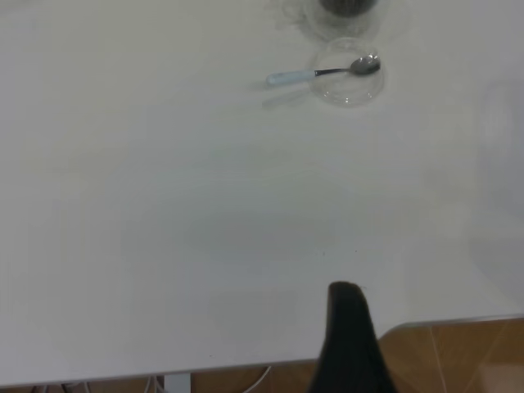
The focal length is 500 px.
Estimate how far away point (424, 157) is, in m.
0.53
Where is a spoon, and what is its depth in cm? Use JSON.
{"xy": [364, 65], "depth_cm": 57.4}
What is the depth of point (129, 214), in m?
0.50
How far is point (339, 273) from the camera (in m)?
0.48
